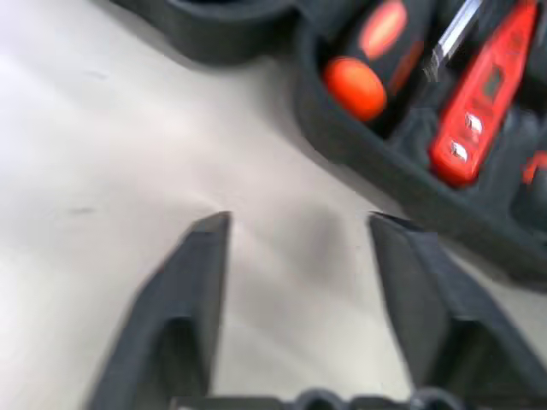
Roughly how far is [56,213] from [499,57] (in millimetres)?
160

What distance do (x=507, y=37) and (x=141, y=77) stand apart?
0.442ft

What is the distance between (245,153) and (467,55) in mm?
91

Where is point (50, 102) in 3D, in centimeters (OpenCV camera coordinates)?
(-7.2, -3.4, 11.0)

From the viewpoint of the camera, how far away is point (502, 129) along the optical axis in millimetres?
124

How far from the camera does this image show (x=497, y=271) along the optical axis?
12.6cm

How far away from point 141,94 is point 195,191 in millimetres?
40

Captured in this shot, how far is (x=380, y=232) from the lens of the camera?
10.4 centimetres

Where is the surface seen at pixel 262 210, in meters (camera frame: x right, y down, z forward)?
(-0.003, 0.002, 0.113)

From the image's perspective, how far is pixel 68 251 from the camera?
0.319 ft

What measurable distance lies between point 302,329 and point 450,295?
5.0cm

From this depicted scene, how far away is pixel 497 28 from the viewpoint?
0.416 feet

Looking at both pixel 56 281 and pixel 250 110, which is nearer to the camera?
pixel 56 281

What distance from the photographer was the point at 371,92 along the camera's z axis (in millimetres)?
111

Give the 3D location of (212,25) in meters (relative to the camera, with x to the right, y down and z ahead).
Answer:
(-0.019, -0.057, 0.107)

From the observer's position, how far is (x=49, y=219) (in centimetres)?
9.9

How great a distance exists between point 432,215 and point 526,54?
0.238 ft

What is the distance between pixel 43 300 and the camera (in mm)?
92

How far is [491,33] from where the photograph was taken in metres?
0.126

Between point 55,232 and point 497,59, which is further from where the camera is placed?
point 497,59
